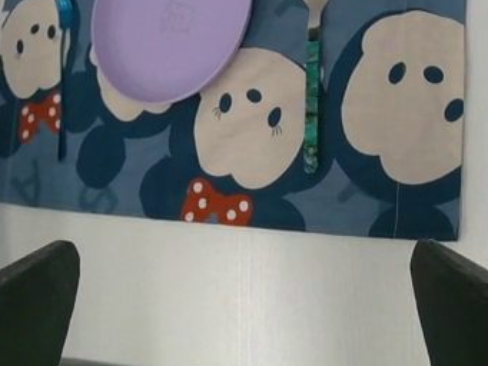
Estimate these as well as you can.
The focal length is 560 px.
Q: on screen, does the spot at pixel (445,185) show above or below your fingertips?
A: Above.
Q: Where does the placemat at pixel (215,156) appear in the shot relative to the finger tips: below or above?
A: Above.
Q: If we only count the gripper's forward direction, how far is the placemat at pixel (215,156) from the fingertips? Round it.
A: 28 cm.
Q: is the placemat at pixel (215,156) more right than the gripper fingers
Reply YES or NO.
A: NO.
